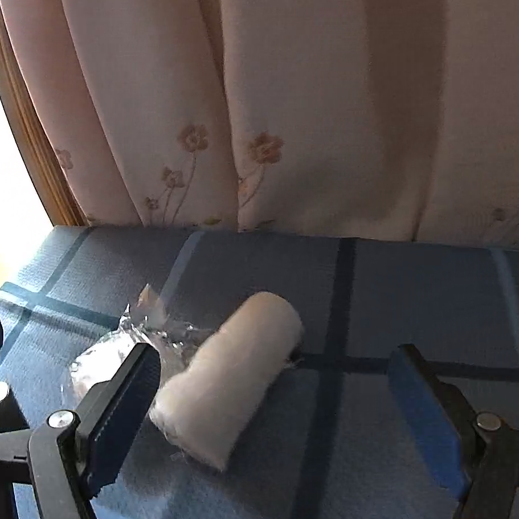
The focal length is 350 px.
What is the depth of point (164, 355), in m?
0.155
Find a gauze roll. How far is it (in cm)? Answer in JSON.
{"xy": [207, 405], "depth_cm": 12.5}
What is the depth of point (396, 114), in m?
0.169
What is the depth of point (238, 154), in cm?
19.2
